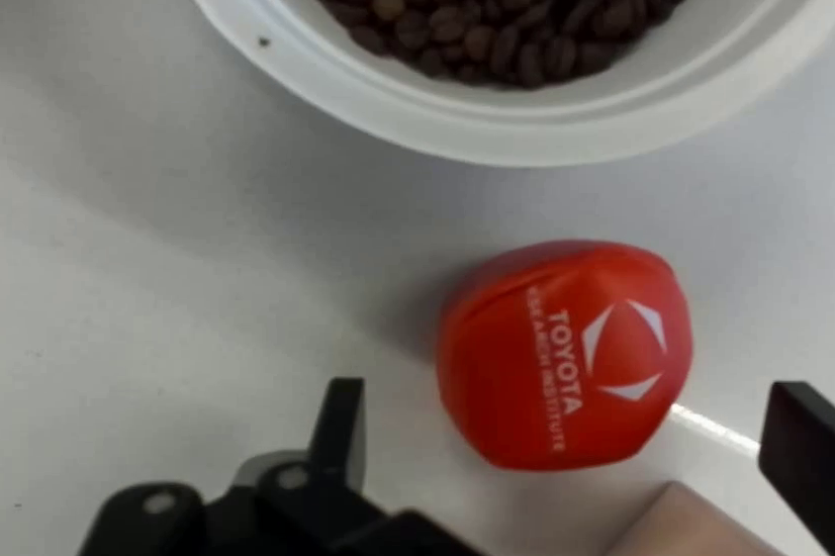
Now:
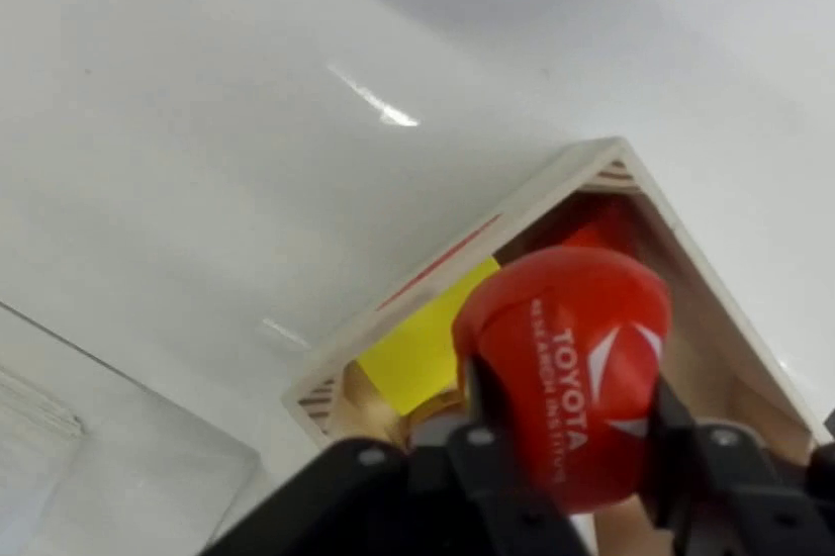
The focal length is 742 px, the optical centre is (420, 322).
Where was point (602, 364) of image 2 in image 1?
moved
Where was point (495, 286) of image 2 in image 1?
moved
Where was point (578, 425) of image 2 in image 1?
moved
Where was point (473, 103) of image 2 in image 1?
hidden
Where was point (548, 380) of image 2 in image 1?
moved
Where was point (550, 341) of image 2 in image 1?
moved
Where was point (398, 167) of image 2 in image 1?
out of view
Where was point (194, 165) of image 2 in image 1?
out of view
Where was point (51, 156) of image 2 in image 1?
out of view
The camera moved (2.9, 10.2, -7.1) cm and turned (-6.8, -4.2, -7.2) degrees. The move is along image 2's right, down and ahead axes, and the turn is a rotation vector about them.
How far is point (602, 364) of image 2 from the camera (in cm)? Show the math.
Same point in image 1: it moved, so can't triangulate
Estimated depth: about 14.7 cm
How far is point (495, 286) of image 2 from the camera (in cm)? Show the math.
Same point in image 1: it moved, so can't triangulate
Estimated depth: about 16.1 cm
